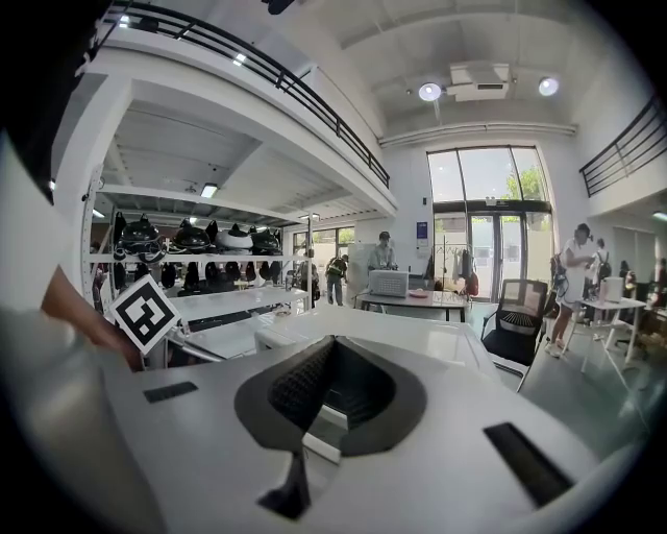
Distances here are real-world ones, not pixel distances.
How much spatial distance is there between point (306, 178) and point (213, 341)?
117.68 inches

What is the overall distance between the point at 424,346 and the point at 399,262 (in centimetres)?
446.3

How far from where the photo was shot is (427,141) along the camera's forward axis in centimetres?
376.7

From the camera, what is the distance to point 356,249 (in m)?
4.891

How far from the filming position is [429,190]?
388.4cm

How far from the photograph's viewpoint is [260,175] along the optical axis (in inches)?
99.62

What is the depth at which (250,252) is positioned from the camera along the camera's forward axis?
1.341 metres

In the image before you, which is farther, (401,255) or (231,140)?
(401,255)

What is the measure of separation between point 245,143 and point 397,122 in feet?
16.058

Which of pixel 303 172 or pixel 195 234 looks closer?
pixel 195 234

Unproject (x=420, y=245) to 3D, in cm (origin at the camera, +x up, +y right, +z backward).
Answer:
(39.4, 230.7, -404.5)

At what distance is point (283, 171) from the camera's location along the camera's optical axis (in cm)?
251.7

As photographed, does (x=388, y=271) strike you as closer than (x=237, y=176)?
Yes

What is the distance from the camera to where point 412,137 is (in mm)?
3726

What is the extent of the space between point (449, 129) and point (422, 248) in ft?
11.695

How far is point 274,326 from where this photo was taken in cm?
30.7

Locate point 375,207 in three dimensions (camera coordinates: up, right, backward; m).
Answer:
(1.293, 0.943, -3.679)
